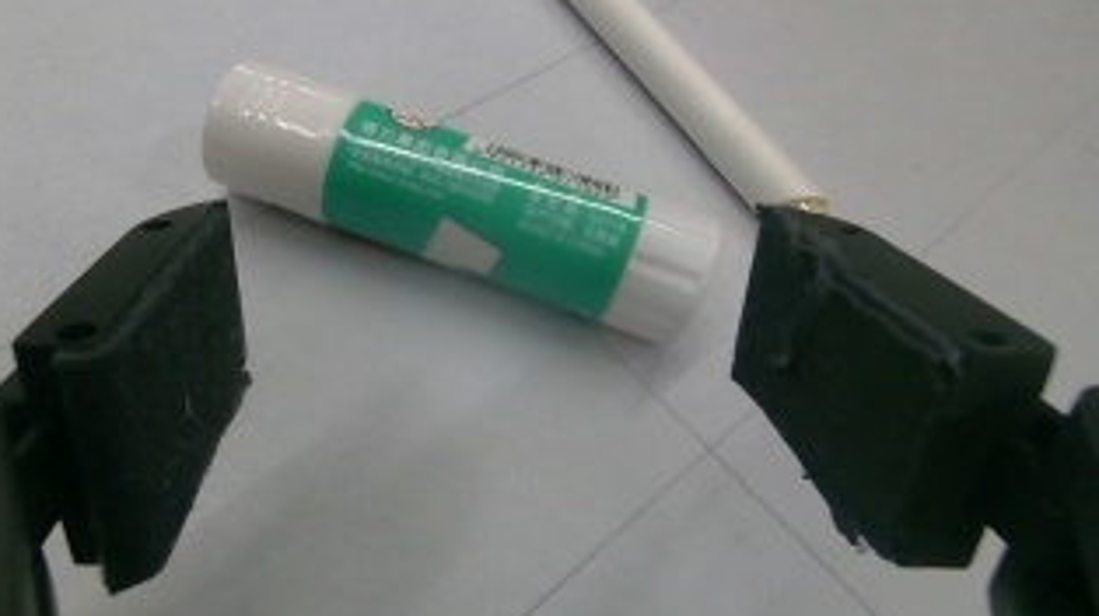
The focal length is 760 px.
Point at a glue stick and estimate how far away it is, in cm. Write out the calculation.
Pixel: (362, 166)
Edges: (212, 112), (700, 286)
Size in pixels = √((700 − 212)² + (286 − 112)²) = 518 px
Real size ≈ 9.4 cm
Depth = focal length × real size / size in pixels = 760 × 9.4 / 518 = 13.8 cm
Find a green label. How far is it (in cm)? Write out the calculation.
Pixel: (470, 204)
Edges: (334, 159), (629, 259)
Size in pixels = √((629 − 334)² + (259 − 159)²) = 311 px
Real size ≈ 5.6 cm
Depth = focal length × real size / size in pixels = 760 × 5.6 / 311 = 13.7 cm
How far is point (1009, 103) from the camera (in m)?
0.20
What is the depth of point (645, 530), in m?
0.13
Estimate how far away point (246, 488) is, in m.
0.13
